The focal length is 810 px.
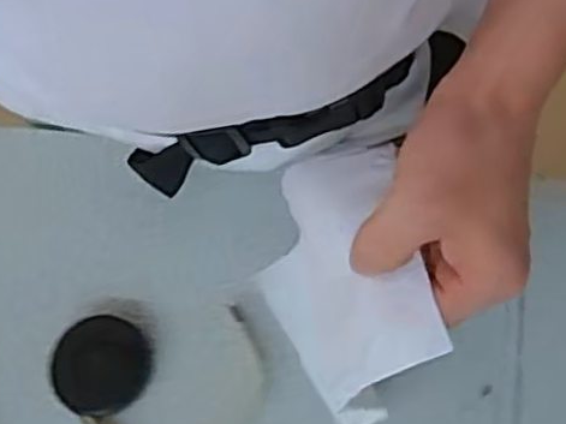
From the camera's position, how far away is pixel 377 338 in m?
0.351

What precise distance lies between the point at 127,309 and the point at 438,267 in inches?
8.92

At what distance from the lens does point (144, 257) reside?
0.507 m

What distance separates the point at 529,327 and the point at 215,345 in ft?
0.602

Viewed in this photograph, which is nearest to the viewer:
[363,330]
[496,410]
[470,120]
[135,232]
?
[470,120]

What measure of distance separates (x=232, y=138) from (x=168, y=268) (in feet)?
0.434

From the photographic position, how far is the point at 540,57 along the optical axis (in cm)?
31.8

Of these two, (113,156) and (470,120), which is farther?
(113,156)

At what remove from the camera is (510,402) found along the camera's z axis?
460 millimetres

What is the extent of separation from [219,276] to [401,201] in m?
0.207

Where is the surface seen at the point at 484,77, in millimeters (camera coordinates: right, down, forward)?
(80, -54, 316)

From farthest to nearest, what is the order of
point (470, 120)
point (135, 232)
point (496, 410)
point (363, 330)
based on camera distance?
point (135, 232) → point (496, 410) → point (363, 330) → point (470, 120)

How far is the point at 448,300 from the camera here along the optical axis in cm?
33.2

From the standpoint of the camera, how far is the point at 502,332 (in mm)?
469

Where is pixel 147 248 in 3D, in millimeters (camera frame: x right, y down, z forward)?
(-83, 22, 509)

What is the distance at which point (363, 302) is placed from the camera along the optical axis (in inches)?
14.09

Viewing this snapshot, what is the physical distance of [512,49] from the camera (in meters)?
0.313

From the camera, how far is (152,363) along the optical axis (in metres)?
0.482

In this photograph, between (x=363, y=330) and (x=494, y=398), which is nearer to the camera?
(x=363, y=330)

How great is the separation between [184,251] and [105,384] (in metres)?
0.089

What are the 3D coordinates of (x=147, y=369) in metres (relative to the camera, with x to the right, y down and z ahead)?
(-0.077, 0.090, 0.480)

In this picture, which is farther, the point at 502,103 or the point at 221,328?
the point at 221,328

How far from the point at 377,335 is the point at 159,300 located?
18.5 cm
